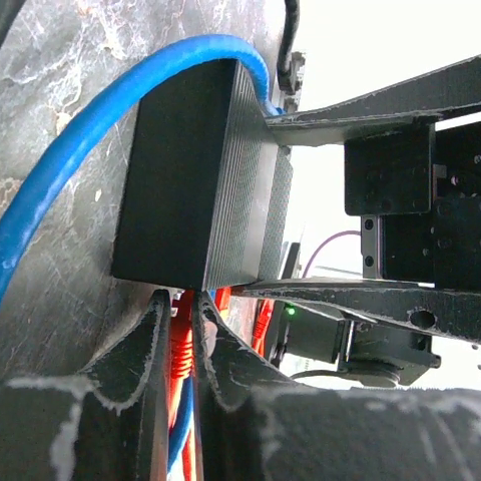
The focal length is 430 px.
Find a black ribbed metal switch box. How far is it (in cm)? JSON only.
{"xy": [192, 241], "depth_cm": 11.9}
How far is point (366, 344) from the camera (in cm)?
41.3
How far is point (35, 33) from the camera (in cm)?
8.5
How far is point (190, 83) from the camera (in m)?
0.122
